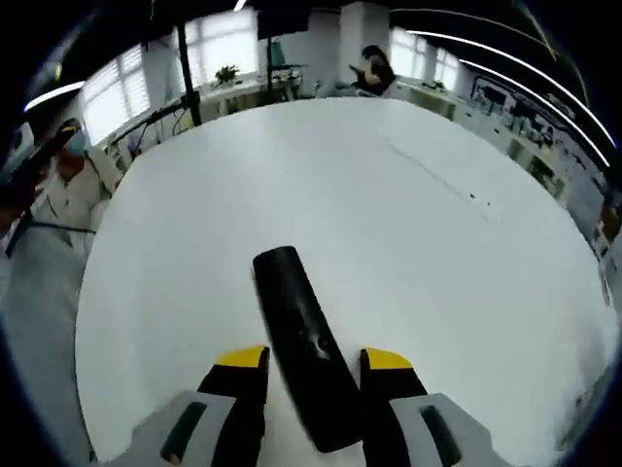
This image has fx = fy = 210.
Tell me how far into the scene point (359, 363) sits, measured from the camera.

about 12.1 centimetres

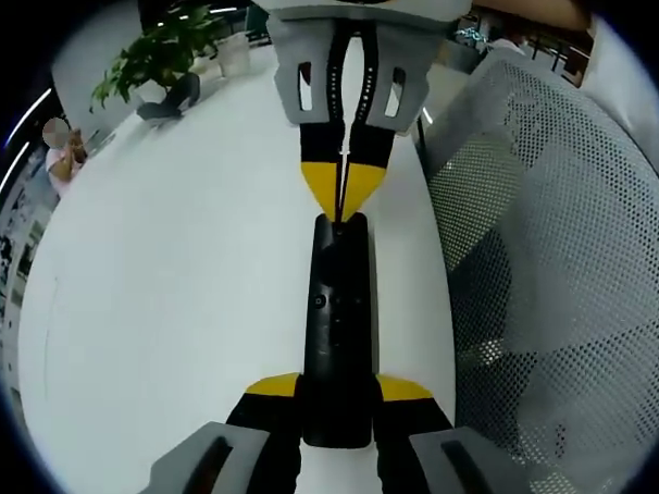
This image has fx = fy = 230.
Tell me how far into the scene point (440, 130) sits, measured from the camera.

about 21.2 centimetres

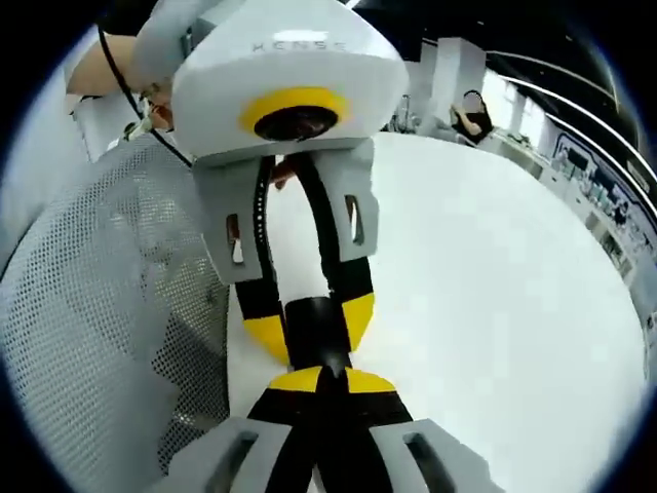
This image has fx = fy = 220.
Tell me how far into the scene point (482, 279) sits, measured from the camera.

about 19.9 centimetres

